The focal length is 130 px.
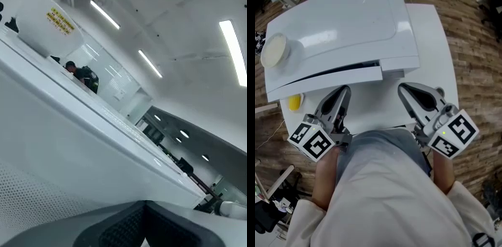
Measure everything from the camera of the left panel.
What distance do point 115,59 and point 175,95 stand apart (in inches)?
110.39

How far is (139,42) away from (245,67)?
173.00 inches

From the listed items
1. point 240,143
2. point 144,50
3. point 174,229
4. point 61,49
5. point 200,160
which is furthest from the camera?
point 144,50

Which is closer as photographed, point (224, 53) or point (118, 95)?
point (224, 53)

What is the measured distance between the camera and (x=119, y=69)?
5.098 meters

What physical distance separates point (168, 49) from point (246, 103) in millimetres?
3074

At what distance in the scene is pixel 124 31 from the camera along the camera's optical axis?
4698 millimetres

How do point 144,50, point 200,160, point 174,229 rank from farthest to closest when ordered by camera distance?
point 144,50 > point 200,160 > point 174,229

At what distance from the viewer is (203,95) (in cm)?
367.1

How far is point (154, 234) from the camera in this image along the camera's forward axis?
0.249 ft

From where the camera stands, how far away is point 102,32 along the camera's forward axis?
4.502 m

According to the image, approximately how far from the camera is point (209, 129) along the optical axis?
3.102 m

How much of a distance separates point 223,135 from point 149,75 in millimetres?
4027

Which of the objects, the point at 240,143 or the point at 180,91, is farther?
the point at 180,91

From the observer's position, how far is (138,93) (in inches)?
219.39

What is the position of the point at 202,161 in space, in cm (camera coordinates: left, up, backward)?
(-298.5, -143.5, -408.6)

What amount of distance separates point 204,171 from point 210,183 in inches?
19.35

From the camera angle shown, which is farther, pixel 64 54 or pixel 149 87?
pixel 149 87

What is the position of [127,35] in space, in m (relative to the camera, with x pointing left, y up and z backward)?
(-0.074, 3.628, -4.787)

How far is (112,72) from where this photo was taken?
5.046 m

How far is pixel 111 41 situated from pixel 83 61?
1.338 m

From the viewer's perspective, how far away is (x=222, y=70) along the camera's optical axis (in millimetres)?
2738

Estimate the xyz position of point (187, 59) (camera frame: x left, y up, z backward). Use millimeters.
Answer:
(-1977, 2100, -3561)
